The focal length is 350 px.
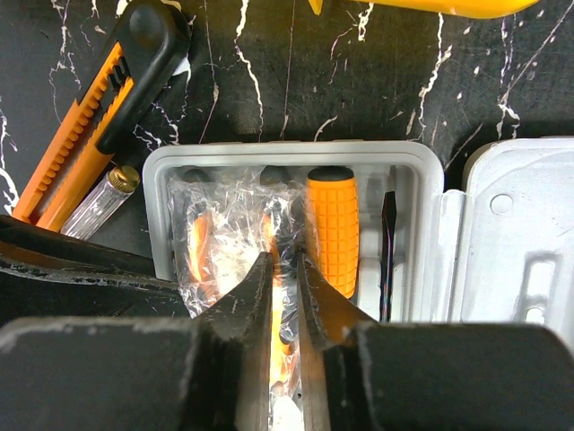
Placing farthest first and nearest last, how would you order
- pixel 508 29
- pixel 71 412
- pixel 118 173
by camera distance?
pixel 118 173 → pixel 508 29 → pixel 71 412

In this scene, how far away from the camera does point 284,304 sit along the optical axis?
0.510 ft

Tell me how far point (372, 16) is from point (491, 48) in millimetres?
46

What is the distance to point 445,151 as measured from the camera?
0.475 feet

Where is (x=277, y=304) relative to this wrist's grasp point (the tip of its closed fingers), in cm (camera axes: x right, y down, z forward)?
(-0.4, 1.9, 0.7)

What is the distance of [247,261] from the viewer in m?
0.152

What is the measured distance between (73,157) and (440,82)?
0.548 feet

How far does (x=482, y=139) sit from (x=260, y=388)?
12.6 centimetres

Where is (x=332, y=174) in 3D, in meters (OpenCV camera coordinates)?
(0.016, -0.017, 0.135)

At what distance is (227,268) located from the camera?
154 mm

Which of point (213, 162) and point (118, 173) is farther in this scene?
point (118, 173)

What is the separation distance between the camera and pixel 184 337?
1.37 inches

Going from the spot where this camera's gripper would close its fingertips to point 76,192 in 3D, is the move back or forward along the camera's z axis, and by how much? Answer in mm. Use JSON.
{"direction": "forward", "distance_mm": 23}

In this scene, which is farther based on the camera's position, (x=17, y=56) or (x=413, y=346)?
(x=17, y=56)

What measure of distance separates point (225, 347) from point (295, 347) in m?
0.127

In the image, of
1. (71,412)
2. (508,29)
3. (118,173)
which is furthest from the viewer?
(118,173)

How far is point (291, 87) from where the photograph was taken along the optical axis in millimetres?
148

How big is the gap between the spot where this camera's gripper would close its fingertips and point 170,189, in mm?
59

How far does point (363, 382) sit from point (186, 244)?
0.424 ft

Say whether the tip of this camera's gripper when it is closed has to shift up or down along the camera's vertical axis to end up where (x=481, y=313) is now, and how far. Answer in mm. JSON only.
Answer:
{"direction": "down", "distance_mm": 22}

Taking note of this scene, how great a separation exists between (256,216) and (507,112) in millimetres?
108

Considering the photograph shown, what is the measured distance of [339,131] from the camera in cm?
15.0

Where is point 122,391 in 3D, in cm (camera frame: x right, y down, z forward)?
(-1.5, 1.5, 3.0)

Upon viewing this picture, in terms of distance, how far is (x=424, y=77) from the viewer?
0.452ft

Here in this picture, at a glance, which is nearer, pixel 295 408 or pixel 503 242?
pixel 503 242

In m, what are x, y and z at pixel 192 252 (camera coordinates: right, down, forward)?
(-0.043, 0.015, 0.153)

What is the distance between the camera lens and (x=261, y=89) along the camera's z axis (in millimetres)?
151
